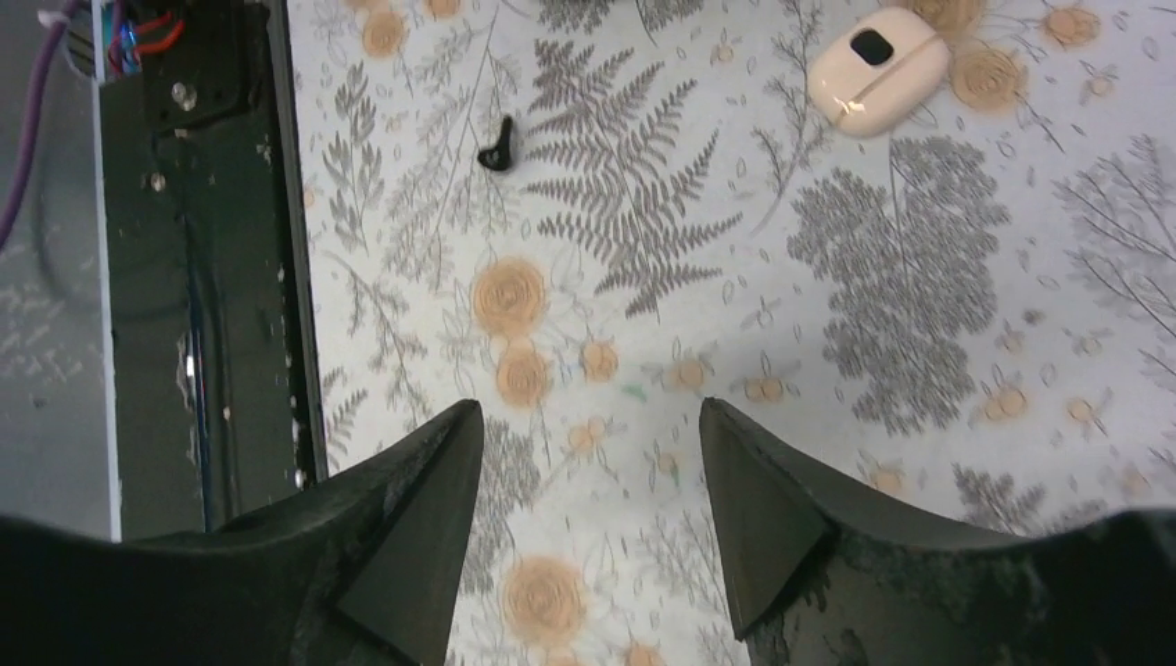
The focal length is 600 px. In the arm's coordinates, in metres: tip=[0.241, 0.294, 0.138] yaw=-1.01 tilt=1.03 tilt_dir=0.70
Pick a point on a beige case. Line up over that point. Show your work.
Beige case: pixel (863, 96)
Where the gripper would land: (660, 418)
Error right in the picture ≈ 0.093 m
Error up in the picture ≈ 0.135 m
Picture right, in the arm's axes = (cos(yaw), sin(yaw)) = (cos(-1.01), sin(-1.01)) = (0.532, -0.847)
Picture up, in the arm's axes = (-sin(yaw), cos(yaw)) = (0.847, 0.532)
Move = error right * picture right + error up * picture up = 0.093 * (0.532, -0.847) + 0.135 * (0.847, 0.532) = (0.164, -0.007) m
Goal = tip + move = (0.241, 0.294) + (0.164, -0.007) = (0.405, 0.287) m
Distance to move = sqrt(0.164^2 + (-0.007)^2) = 0.164 m
Lined up before moving (within 0.02 m)? 0.164 >= 0.02, so no
